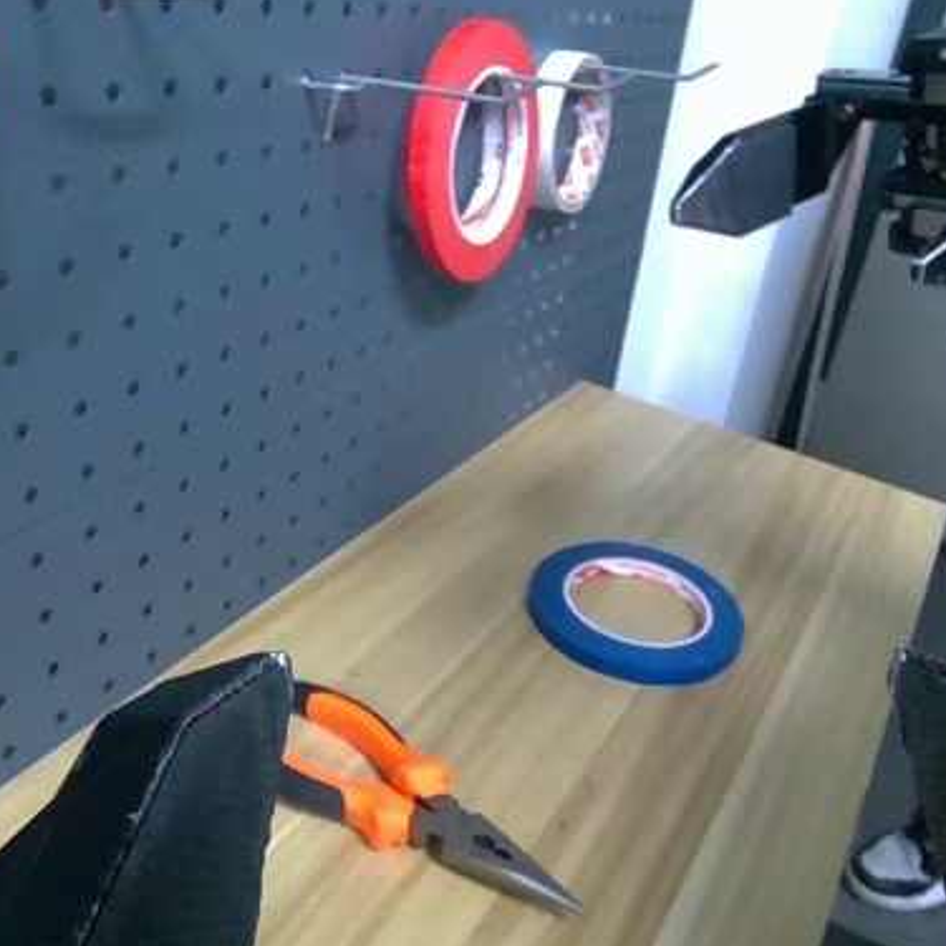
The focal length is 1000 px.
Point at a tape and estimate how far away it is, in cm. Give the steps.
Location: (684, 662)
Edges: (530, 582), (741, 643)
Size in pixels = √((741 − 530)² + (643 − 582)²) = 220 px
Real size ≈ 11.1 cm
Distance = focal length × real size ÷ size in pixels = 1000 × 11.1 ÷ 220 = 50.5 cm
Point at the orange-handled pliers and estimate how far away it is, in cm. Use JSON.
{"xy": [409, 808], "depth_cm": 37.2}
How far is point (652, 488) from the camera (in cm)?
64.1
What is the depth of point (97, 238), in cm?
31.1
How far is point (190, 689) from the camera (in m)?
0.088
